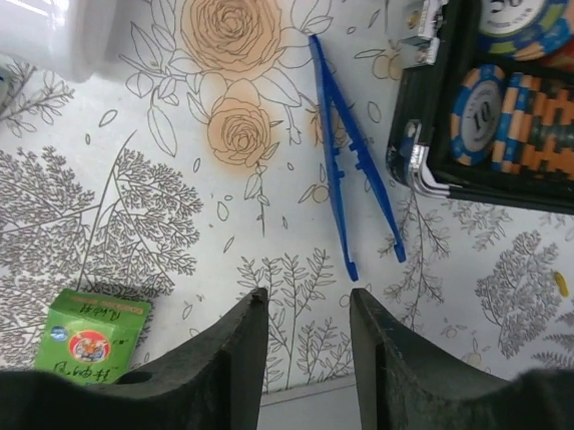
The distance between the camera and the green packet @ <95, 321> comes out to 0.167m.
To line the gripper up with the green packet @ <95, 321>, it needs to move 0.082m left.
